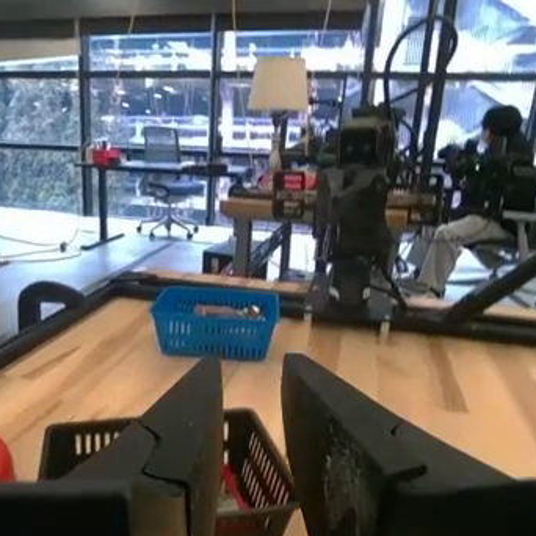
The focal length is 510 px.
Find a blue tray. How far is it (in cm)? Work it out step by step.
Location: (195, 336)
Endpoints: (155, 318), (275, 327)
Size in pixels = √((275 - 155)² + (327 - 318)²) = 120 px
Actual size ≈ 14.2 cm
Distance from the camera = focal length · actual size / size in pixels = 510 · 14.2 / 120 = 60.4 cm
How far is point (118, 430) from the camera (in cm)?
37.4
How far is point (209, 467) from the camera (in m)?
0.069
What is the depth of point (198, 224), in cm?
496.4
